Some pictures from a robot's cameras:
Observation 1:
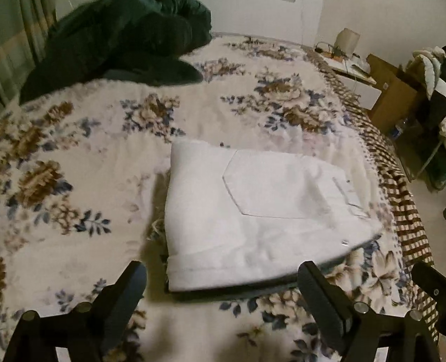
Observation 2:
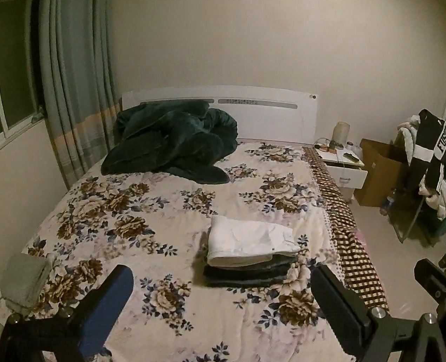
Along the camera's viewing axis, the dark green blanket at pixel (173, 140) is 52 inches out.
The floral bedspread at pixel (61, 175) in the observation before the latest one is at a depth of 18 inches.
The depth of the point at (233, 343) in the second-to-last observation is 12 inches.
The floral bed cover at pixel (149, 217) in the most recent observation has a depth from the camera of 40 inches.
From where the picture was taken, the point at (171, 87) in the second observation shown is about 72 inches away.
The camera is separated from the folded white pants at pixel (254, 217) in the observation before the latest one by 10 inches.
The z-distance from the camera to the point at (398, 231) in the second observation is 64 inches.
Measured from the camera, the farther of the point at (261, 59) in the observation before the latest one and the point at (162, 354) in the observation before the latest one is the point at (261, 59) in the observation before the latest one.
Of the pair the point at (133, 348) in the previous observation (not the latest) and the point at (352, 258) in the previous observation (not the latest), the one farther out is the point at (352, 258) in the previous observation (not the latest).
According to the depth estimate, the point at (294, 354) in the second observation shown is 19 inches from the camera.
